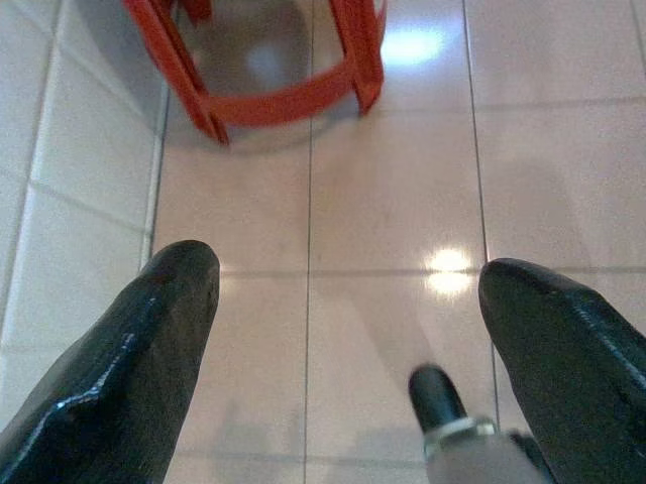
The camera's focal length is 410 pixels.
| closer one (the spot at [237, 284], the spot at [210, 257]) | the spot at [210, 257] |
| far object the spot at [18, 123] vs the spot at [595, 393] | the spot at [18, 123] |
| the spot at [432, 396] camera depth | 59.1 cm |
| measured distance the spot at [595, 393] to the spot at [237, 284] | 66.6 cm |
| dist the spot at [210, 257] to the spot at [18, 123] | 50.1 cm |
| depth reading for the spot at [279, 239] | 70.5 cm |
| the spot at [413, 114] depth | 71.7 cm |
